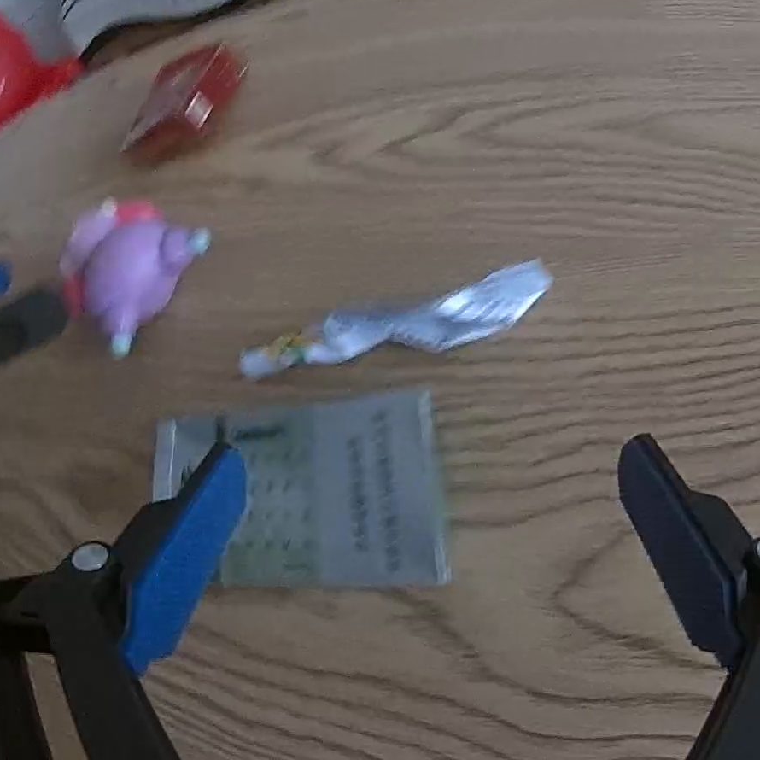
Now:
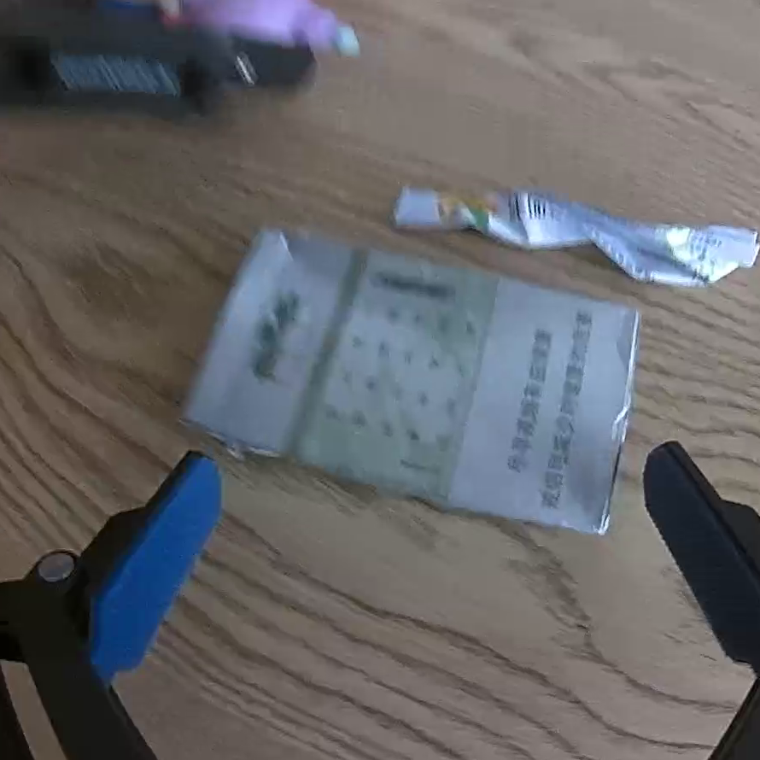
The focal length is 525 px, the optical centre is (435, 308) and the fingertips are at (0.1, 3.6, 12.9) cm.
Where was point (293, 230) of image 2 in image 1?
[179, 415]
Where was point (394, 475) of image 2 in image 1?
[282, 576]
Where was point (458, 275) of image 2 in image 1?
[286, 413]
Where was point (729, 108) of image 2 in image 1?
[531, 115]
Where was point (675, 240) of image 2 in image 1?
[458, 304]
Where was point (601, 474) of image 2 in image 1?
[426, 537]
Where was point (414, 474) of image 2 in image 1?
[294, 572]
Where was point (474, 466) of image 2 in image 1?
[333, 556]
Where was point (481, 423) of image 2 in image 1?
[328, 523]
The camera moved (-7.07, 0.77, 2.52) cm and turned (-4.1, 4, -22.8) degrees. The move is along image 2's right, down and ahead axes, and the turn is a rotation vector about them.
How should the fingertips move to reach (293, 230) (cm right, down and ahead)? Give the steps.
In image 1: (179, 415)
Lens distortion: too large to triangulate
Depth ≈ 15.4 cm
Right of the camera ≈ -4.3 cm
Down from the camera ≈ -2.4 cm
From the fingertips = (right, down, depth) - fingertips = (-4.3, -2.4, 15.4) - (0.1, 3.6, 12.9) = (-4.4, -6.0, 2.5) cm
Between the fingers? no
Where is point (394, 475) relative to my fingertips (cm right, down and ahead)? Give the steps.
In image 1: (282, 576)
Lens distortion: too large to triangulate
Depth ≈ 11.0 cm
Right of the camera = (x - centre x) × depth / focal length = (394 - 435) × 11.0 / 525 = -0.9 cm
Down from the camera = (y - centre y) × depth / focal length = (475 - 308) × 11.0 / 525 = 3.5 cm
From the fingertips = (right, down, depth) - fingertips = (-0.9, 3.5, 11.0) - (0.1, 3.6, 12.9) = (-1.0, -0.1, -1.9) cm
Between the fingers? yes
